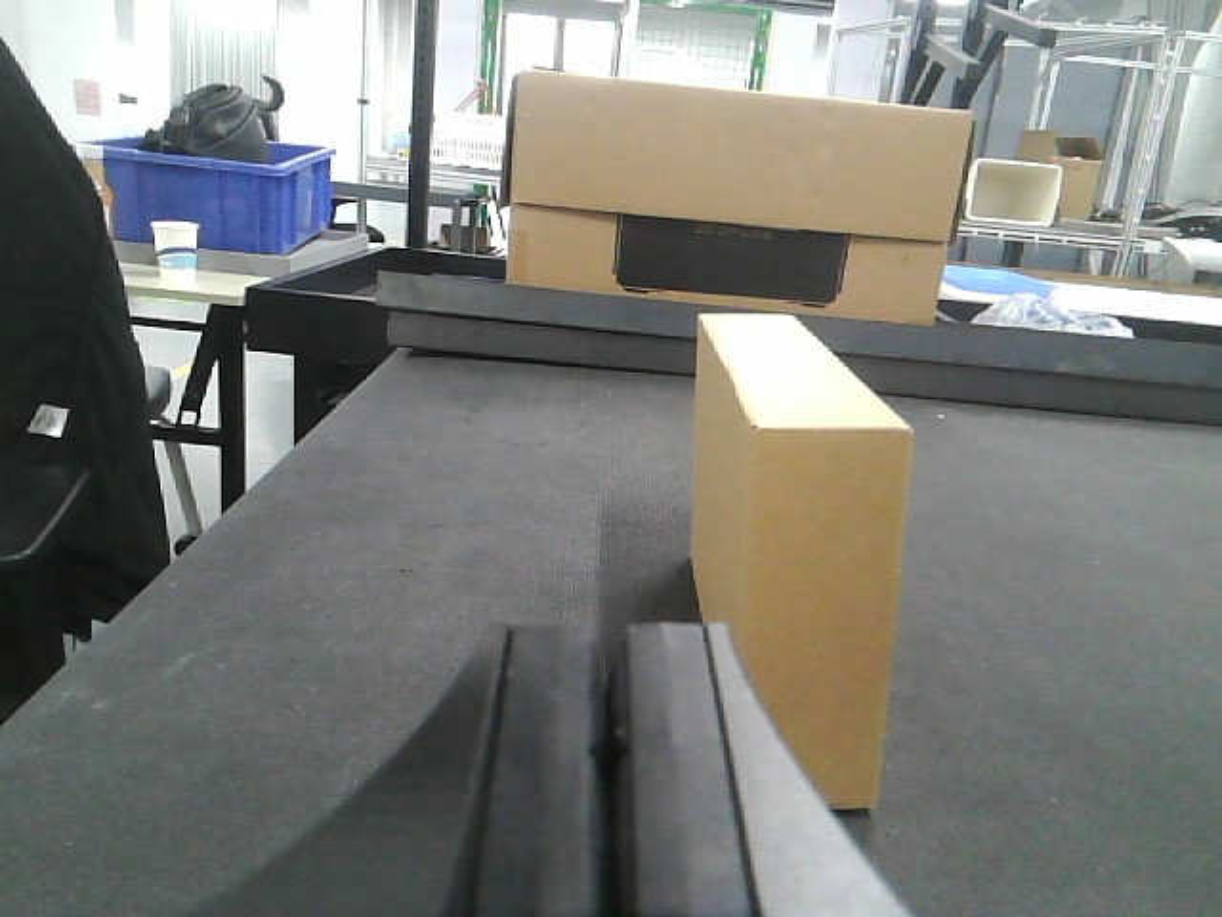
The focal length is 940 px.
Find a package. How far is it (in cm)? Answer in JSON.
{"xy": [652, 190], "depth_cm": 96.2}
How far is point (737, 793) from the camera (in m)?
0.083
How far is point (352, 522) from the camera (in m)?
0.586
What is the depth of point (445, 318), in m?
0.987
